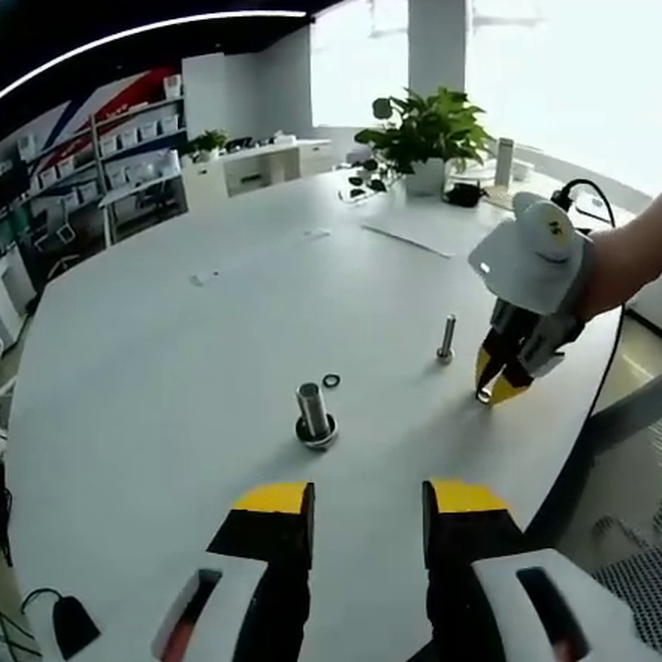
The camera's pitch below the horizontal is 39°.
